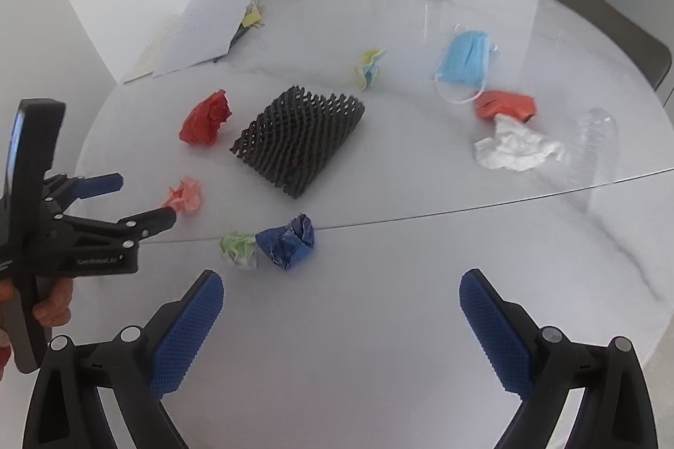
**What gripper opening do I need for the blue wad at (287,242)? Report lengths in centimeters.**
roughly 4.7 cm

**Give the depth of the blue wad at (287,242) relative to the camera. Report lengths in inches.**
roughly 9.3 in

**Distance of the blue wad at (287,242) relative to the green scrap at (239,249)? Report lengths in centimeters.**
roughly 4.2 cm

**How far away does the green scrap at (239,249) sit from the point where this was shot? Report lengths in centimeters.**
roughly 23.5 cm

